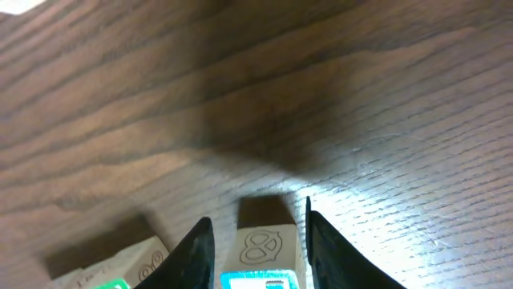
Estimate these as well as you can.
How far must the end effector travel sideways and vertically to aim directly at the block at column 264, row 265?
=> Right by 0.4 cm and down by 1.2 cm
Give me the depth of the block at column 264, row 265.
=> 9.9 cm
